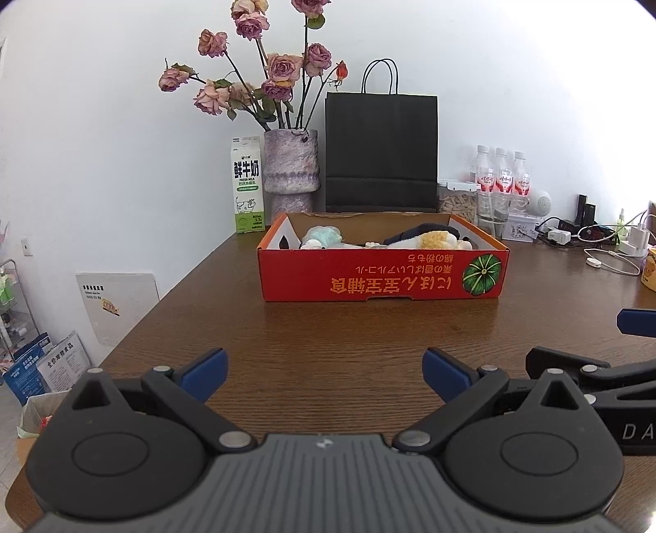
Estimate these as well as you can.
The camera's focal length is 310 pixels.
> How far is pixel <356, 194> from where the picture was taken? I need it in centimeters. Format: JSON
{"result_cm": 65.0}
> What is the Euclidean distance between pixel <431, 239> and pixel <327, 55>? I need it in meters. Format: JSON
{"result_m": 0.424}
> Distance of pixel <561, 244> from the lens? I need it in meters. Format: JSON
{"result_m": 0.611}
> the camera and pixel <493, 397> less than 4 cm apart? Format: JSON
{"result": false}
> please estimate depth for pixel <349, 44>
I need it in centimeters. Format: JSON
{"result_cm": 60.9}
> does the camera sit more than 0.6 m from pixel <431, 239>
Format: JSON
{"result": false}
